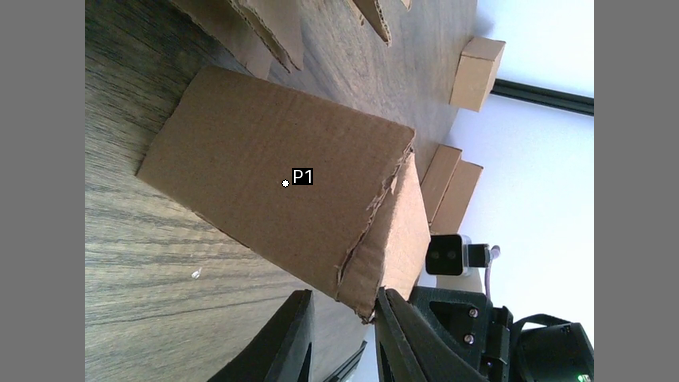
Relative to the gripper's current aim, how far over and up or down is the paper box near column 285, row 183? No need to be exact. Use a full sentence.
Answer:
Before approaching the paper box near column 285, row 183, the arm must first move 2 cm left and 3 cm up.
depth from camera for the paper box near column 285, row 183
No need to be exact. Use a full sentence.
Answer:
In camera coordinates, the paper box near column 285, row 183 has a depth of 10 cm.
